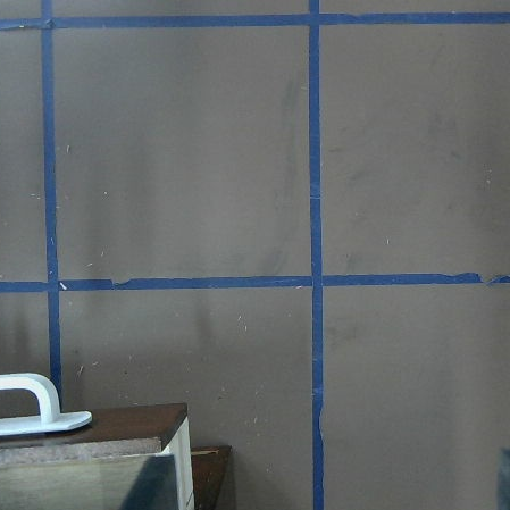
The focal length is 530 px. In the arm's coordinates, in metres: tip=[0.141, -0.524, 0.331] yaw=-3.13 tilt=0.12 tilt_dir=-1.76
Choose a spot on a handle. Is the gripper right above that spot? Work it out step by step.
Handle: pixel (35, 383)
Going straight down, the gripper lands at: (302, 342)
Offset right in the image ≈ -0.192 m
Offset up in the image ≈ -0.012 m
Image right, in the arm's axes = (cos(yaw), sin(yaw)) = (cos(-3.13), sin(-3.13)) = (-1.000, -0.012)
Image up, in the arm's axes = (-sin(yaw), cos(yaw)) = (0.012, -1.000)
Move = offset right * image right + offset up * image up = -0.192 * (-1.000, -0.012) + (-0.012) * (0.012, -1.000) = (0.192, 0.014) m
New position = tip + move = (0.141, -0.524) + (0.192, 0.014) = (0.333, -0.510) m
Length of the move = sqrt(0.192^2 + 0.014^2) = 0.193 m
Lined up (within 0.02 m)? 0.193 >= 0.02, so no
